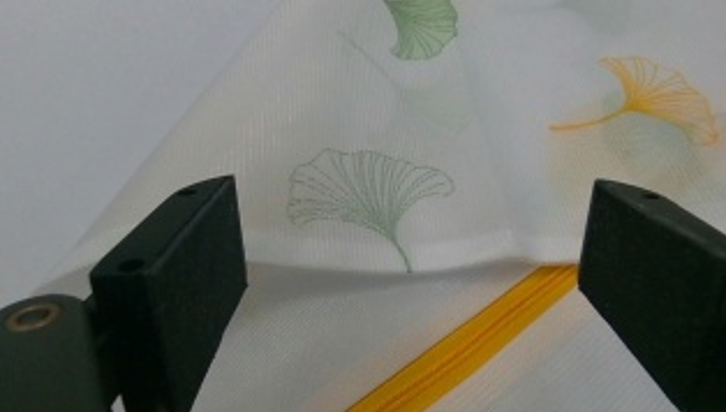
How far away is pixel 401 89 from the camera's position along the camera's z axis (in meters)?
0.20

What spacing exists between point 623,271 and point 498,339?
60 millimetres

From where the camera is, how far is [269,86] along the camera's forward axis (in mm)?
208

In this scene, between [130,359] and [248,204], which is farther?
[248,204]

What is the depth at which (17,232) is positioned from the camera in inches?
6.91

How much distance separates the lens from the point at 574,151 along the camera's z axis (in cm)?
17.7

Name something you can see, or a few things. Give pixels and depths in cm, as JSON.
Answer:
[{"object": "cloth", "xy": [489, 142], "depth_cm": 18.2}, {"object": "orange zipper", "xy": [433, 373], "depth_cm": 13.8}]

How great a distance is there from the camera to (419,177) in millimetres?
175

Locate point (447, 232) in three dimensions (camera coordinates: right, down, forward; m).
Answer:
(0.027, 0.009, 0.161)

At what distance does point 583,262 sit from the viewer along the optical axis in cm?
10.1

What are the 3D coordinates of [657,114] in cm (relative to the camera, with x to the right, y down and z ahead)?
(11.1, -3.4, 18.5)

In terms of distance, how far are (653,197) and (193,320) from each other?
0.284 ft

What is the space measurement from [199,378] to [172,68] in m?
0.17

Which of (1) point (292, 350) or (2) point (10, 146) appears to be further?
(2) point (10, 146)

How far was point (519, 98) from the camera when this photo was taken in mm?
194

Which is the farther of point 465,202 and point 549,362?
point 465,202

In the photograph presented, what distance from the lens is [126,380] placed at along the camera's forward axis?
2.94 inches

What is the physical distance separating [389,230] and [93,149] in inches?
4.73
